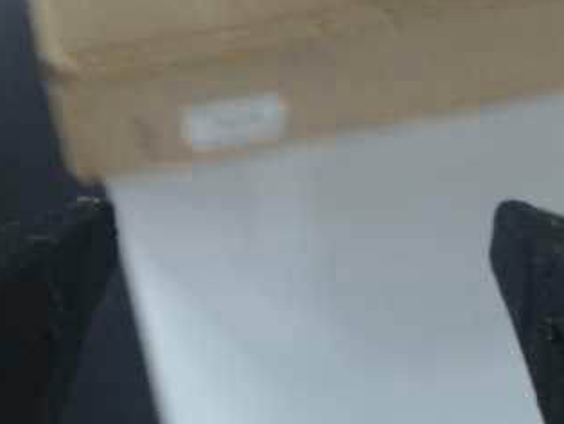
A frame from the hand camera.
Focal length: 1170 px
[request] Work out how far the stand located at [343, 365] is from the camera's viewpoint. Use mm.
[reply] The camera is 340mm from the stand located at [343, 365].
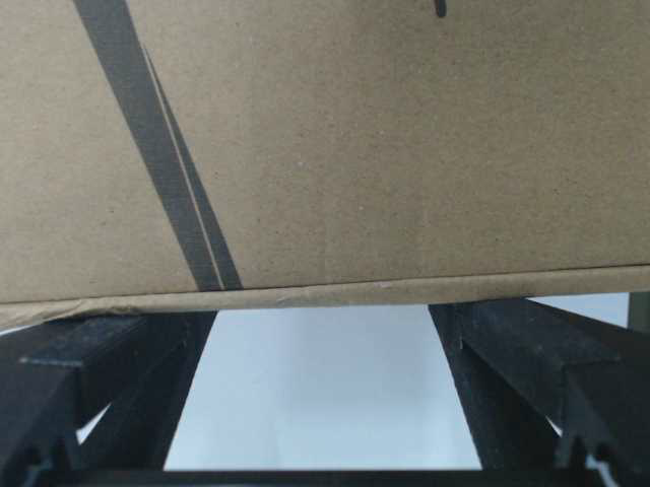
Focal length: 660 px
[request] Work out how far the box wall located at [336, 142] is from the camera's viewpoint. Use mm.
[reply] The camera is 109mm from the box wall located at [336, 142].
